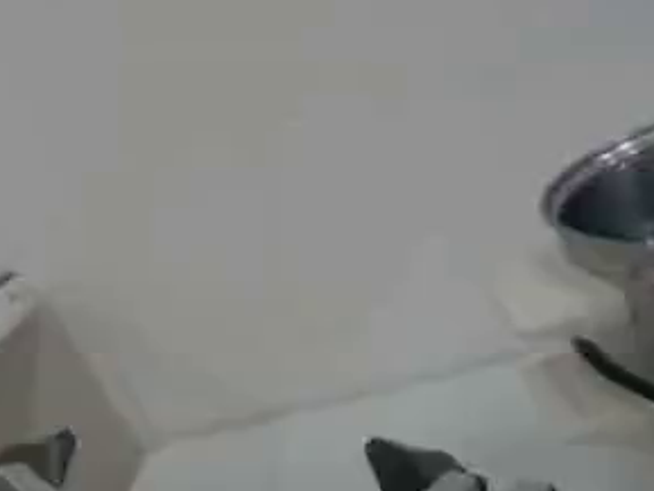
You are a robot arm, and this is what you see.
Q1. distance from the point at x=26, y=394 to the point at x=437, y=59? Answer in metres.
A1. 0.536 metres

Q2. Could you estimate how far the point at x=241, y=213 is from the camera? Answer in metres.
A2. 0.713 metres

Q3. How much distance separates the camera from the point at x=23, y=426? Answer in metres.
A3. 0.774 metres

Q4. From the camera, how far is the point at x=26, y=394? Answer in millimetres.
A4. 768 millimetres

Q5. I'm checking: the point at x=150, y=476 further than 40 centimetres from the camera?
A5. Yes

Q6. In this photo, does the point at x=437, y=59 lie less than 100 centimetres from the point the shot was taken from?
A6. Yes

